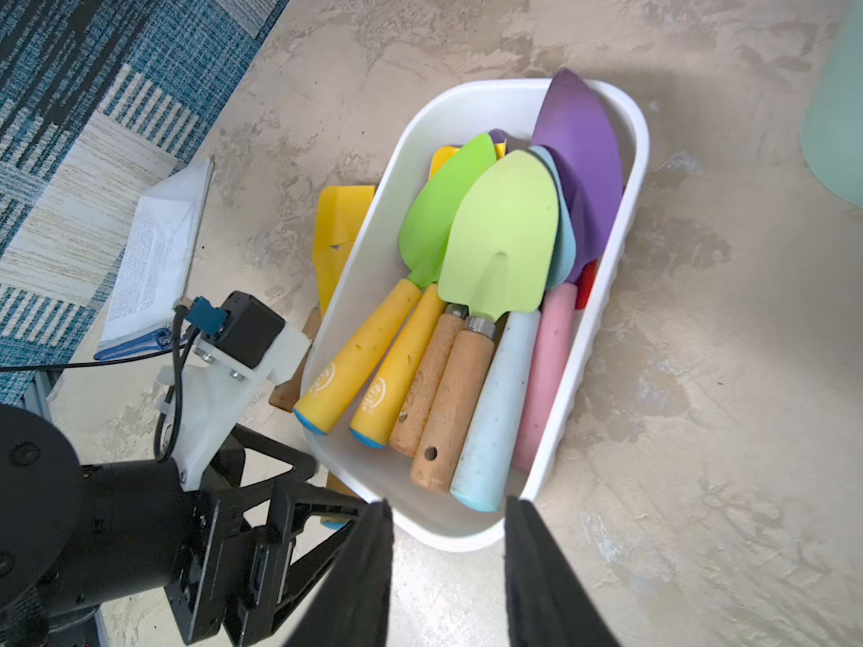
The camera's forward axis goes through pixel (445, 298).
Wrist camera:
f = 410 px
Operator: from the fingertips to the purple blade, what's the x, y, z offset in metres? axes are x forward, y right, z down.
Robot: (0.138, 0.074, -0.138)
